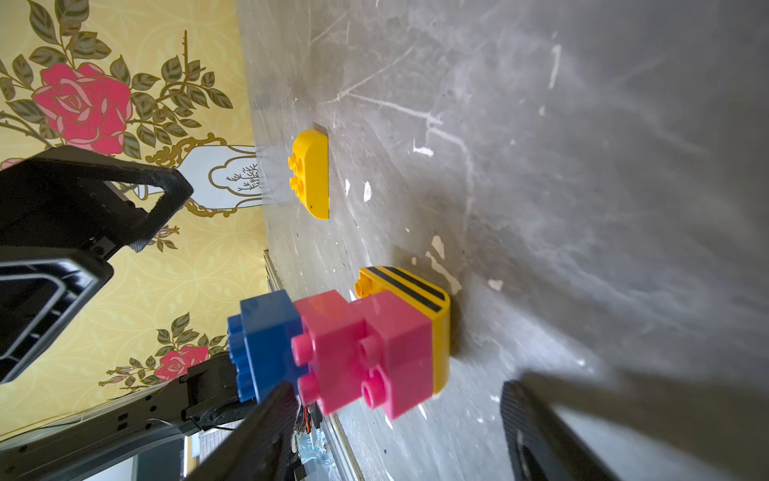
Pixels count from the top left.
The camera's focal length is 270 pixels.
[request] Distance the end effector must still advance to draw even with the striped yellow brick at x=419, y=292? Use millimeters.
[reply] 33 millimeters
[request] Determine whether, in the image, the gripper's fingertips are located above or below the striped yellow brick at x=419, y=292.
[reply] Below
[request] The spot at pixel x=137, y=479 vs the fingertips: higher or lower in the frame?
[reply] Lower
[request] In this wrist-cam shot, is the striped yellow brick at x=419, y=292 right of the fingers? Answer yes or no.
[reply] Yes
